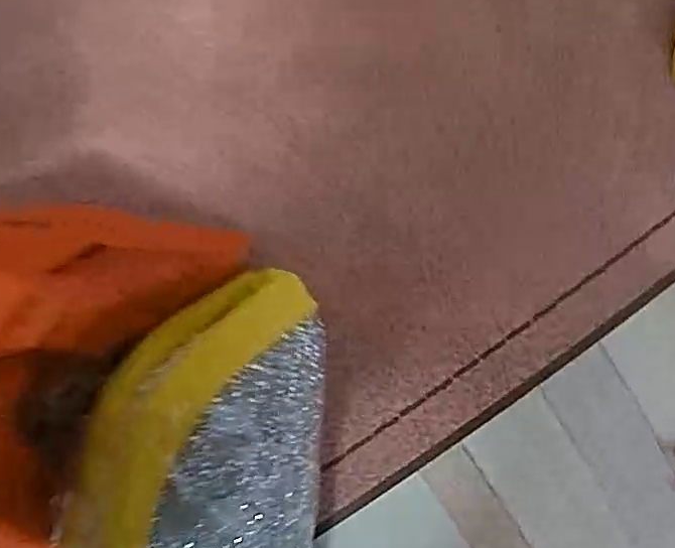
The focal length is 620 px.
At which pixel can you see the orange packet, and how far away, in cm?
[18, 375], 11.0 cm

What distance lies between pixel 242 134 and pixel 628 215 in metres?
0.09

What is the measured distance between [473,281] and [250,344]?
0.05 meters

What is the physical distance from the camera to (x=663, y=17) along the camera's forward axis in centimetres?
14.0

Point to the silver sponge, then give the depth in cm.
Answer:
[220,537], 11.0 cm

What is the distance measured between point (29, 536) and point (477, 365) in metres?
0.11

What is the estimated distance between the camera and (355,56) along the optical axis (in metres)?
0.15

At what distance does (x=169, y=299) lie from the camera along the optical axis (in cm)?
12.9

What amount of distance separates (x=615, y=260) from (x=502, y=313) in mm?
31

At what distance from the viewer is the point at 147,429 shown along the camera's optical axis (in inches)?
4.20

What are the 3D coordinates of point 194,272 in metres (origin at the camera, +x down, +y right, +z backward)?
(-0.001, -0.031, -0.133)

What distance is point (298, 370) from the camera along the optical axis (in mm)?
126

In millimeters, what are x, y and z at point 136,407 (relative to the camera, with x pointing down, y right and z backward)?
(24, -37, -109)

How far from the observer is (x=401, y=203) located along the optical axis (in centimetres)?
14.4

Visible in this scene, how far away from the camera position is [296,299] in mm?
130

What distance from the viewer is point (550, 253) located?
0.14 m

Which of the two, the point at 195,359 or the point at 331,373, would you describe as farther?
the point at 331,373

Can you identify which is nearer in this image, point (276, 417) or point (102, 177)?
point (276, 417)
